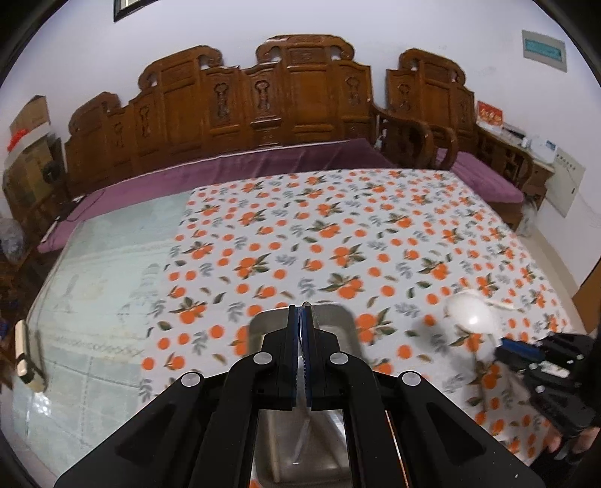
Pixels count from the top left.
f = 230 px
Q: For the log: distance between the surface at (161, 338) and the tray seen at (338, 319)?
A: About 26.1 cm.
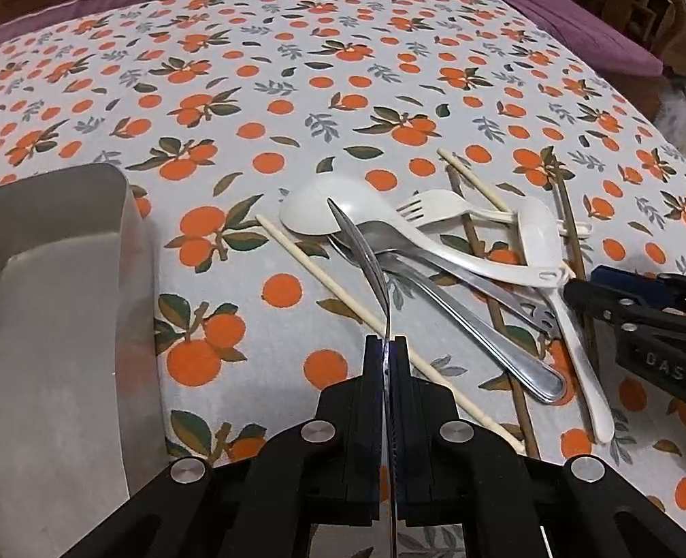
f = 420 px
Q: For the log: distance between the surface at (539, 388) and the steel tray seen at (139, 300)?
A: About 19.9 cm.
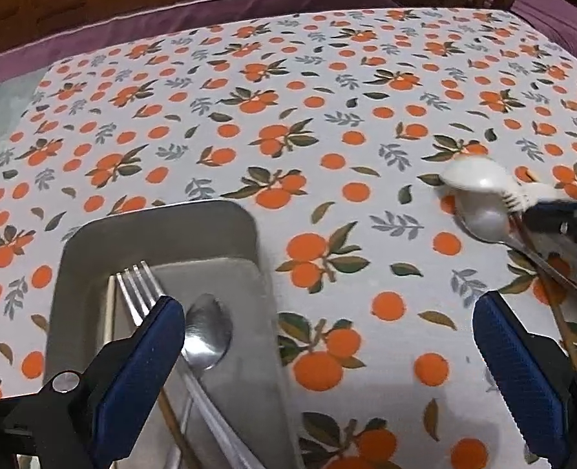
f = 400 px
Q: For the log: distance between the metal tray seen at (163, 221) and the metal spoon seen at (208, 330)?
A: About 7.1 cm.
